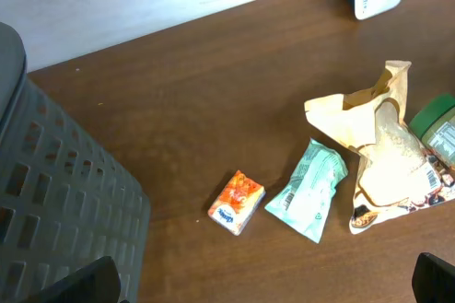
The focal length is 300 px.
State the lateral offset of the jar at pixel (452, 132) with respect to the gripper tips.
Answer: 224 mm to the right to line up with the jar at pixel (452, 132).
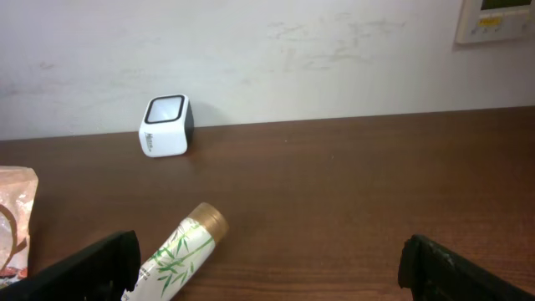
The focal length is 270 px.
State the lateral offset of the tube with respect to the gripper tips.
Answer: 94 mm to the left to line up with the tube.
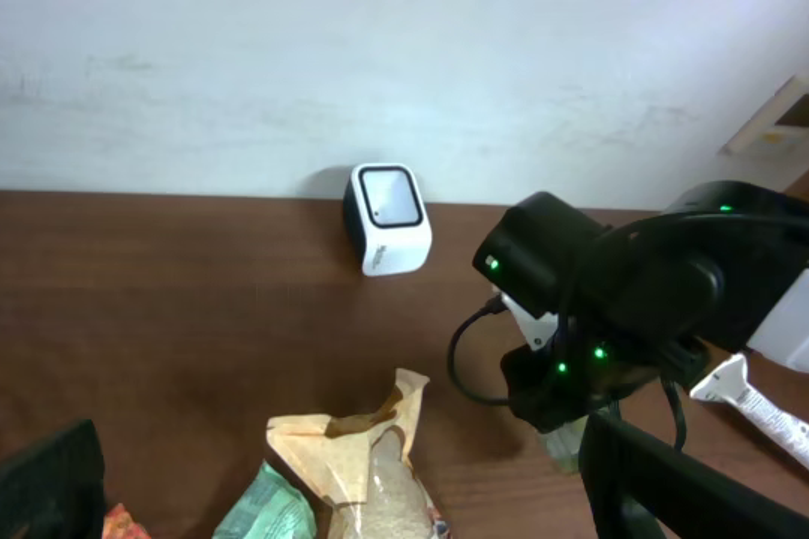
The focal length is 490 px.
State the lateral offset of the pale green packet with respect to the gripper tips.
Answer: 55 mm to the left to line up with the pale green packet.
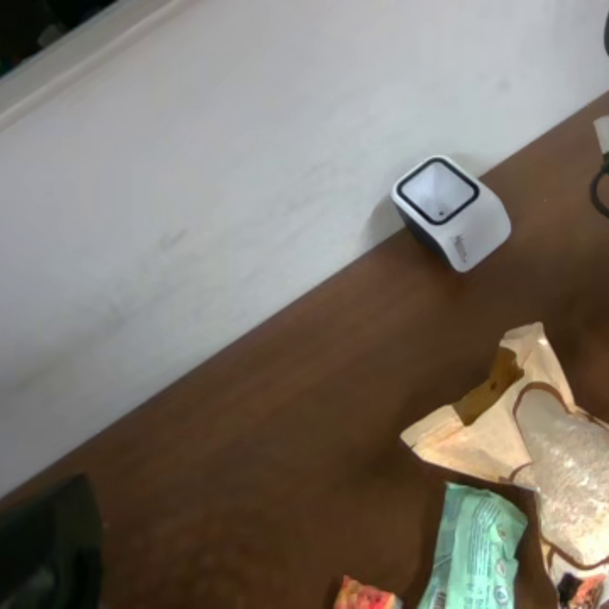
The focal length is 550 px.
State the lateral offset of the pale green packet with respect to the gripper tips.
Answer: 82 mm to the right to line up with the pale green packet.
